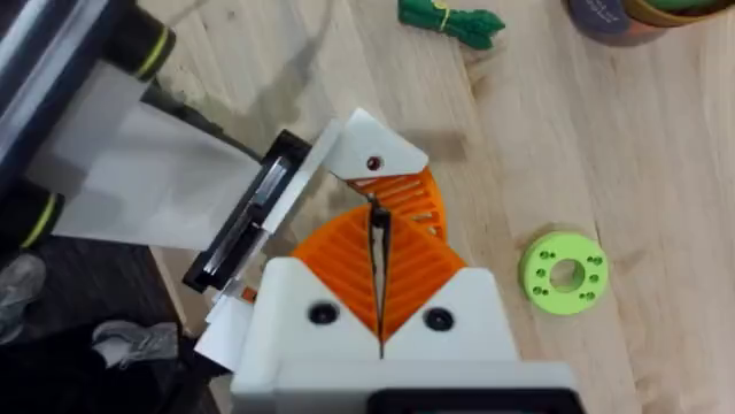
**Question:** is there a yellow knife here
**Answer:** no

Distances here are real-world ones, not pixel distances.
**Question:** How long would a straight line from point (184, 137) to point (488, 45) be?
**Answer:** about 0.322 m

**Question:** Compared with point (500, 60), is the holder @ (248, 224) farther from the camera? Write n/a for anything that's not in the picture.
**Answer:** no

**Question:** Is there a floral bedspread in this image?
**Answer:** no

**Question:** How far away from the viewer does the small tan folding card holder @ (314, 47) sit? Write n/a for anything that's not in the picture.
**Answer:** n/a

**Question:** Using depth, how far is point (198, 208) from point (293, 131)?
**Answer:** about 0.228 m

